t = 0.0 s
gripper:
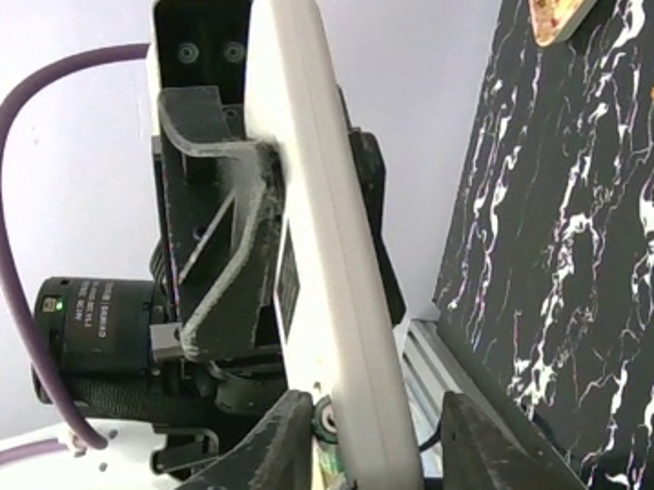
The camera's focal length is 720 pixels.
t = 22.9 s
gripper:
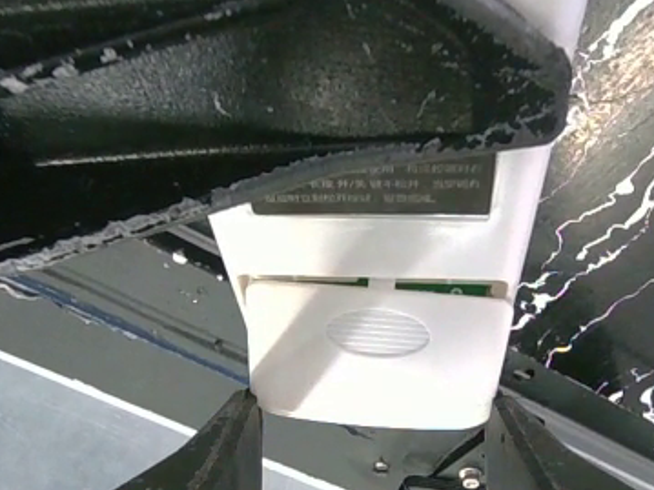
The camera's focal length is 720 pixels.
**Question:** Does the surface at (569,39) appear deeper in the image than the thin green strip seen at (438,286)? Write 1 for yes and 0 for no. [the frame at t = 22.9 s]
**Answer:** 0

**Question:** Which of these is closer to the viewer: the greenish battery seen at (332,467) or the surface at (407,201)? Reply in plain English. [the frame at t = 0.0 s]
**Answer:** The greenish battery seen at (332,467) is closer.

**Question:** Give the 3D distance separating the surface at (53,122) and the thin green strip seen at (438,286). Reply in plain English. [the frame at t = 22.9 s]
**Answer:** Just about 0.071m.

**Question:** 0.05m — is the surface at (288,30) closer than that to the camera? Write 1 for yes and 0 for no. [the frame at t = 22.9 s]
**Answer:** 0

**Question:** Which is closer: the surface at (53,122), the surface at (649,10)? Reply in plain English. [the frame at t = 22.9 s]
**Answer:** The surface at (53,122) is in front.

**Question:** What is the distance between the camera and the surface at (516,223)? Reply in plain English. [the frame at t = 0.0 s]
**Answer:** I'd estimate 0.592m.

